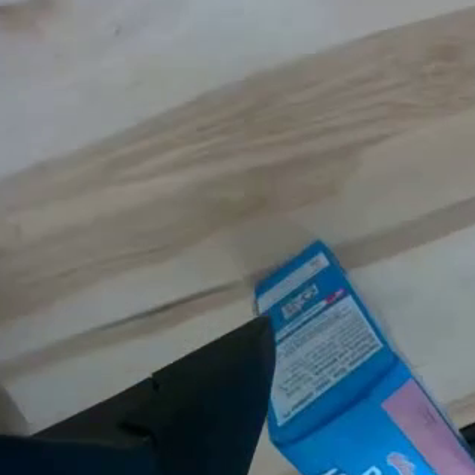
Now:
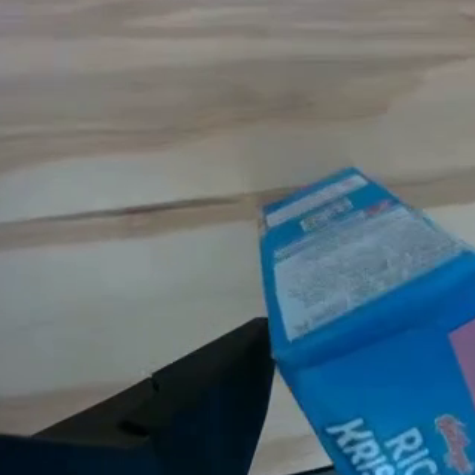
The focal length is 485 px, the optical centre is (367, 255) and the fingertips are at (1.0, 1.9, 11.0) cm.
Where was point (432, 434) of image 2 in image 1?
[386, 466]
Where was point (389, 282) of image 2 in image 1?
[337, 374]
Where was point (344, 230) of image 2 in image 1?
[311, 319]
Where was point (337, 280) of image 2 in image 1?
[305, 374]
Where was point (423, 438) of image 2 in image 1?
[381, 471]
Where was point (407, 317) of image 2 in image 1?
[351, 399]
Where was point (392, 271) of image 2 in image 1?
[339, 365]
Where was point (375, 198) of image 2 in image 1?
[333, 283]
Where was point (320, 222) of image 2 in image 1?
[296, 309]
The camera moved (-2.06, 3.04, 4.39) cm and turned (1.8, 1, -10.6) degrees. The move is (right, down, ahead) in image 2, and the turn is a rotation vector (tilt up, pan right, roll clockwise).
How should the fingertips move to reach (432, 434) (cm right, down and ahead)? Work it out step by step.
Same point in image 1: (386, 466)
Lens distortion: small
Without the rotation = (386, 466) rotated by (-1.8, -1, 10.6) degrees = (337, 483)
Disparity in x = 337 - 432 = -95 px
Pixels from centre = 337 - 367 = -30 px
Depth = (focal length * move right - pixels from centre * move ahead) / disparity = (485 * (-2.06) - (-30) * 4.39) / (-95) = (-999.1 - (-131.7)) / (-95) = -867.4 / (-95) = 9.1 cm
Right of the camera = (x - centre x) * depth / focal length = (432 - 367) * 9.1 / 485 = 1.2 cm
Down from the camera = (y - centre y) * depth / focal length = (434 - 255) * 9.1 / 485 = 3.4 cm
From the fingertips = (right, down, depth) - fingertips = (1.2, 3.4, 9.1) - (1.0, 1.9, 11.0) = (0.2, 1.5, -1.9) cm
Between the fingers? yes
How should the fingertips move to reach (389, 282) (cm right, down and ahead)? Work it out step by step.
Same point in image 1: (337, 374)
Lens distortion: small
Without the rotation = (337, 374) rotated by (-1.8, -1, 10.6) degrees = (305, 382)
Disparity in y = 382 - 282 = 100 px
Pixels from centre = 382 - 255 = 127 px
Depth = (focal length * move down - pixels from centre * move ahead) / disparity = (485 * 3.04 - 127 * 4.39) / 100 = (1474.4 - 557.53) / 100 = 916.87 / 100 = 9.2 cm
Right of the camera = (x - centre x) * depth / focal length = (389 - 367) * 9.2 / 485 = 0.4 cm
Down from the camera = (y - centre y) * depth / focal length = (282 - 255) * 9.2 / 485 = 0.5 cm
From the fingertips = (right, down, depth) - fingertips = (0.4, 0.5, 9.2) - (1.0, 1.9, 11.0) = (-0.6, -1.4, -1.8) cm
Between the fingers? no
